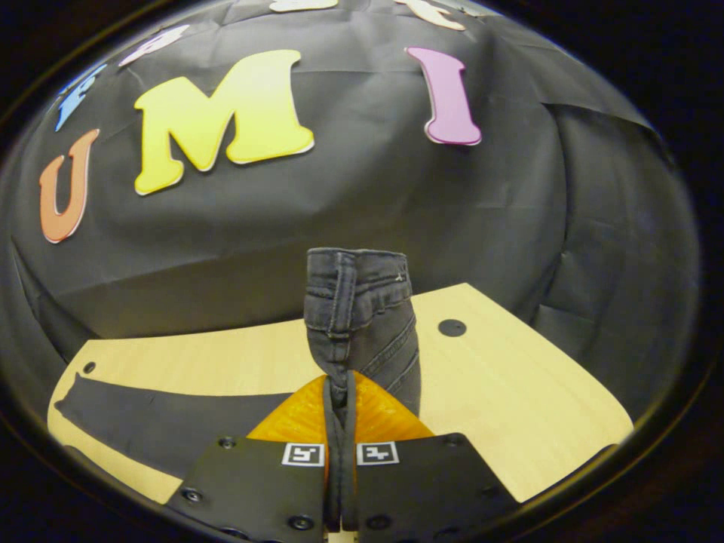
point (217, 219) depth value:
15.9 inches
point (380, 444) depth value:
2.4 inches
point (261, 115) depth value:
13.6 inches
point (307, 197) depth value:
17.1 inches
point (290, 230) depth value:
17.8 inches
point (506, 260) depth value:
25.0 inches
